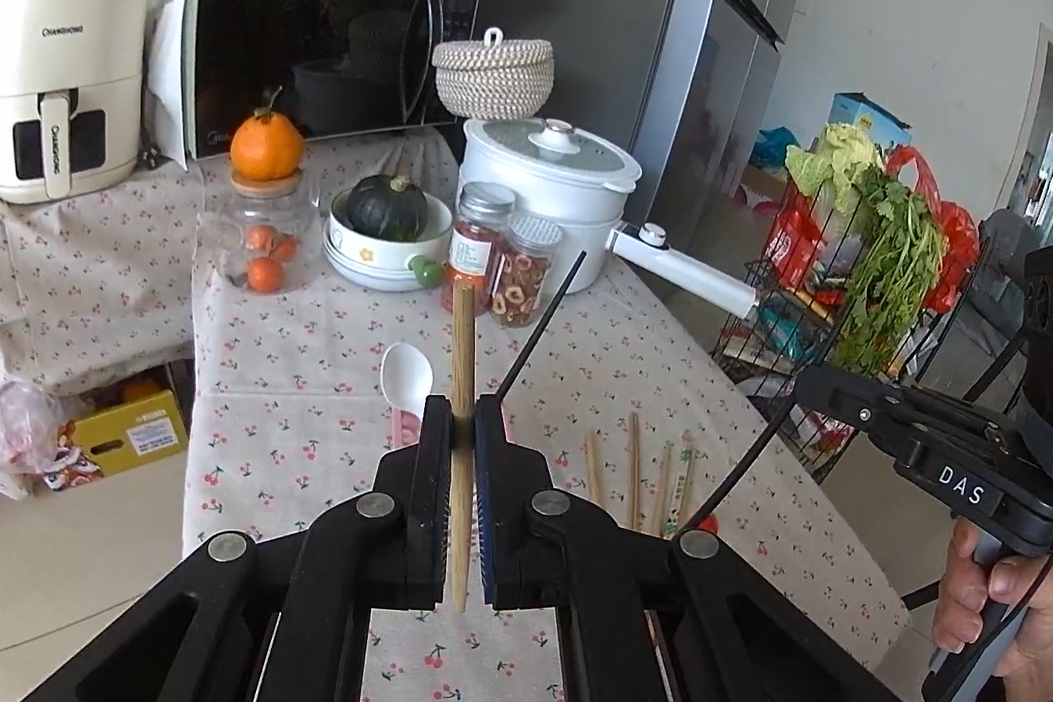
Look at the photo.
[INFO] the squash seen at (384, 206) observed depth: 0.547 m.
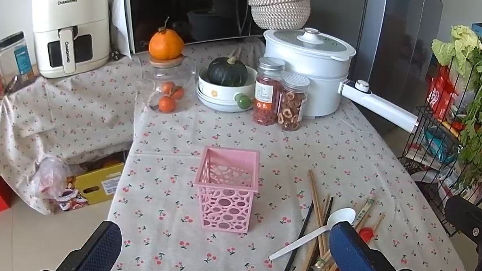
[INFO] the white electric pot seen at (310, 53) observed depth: 0.484 m.
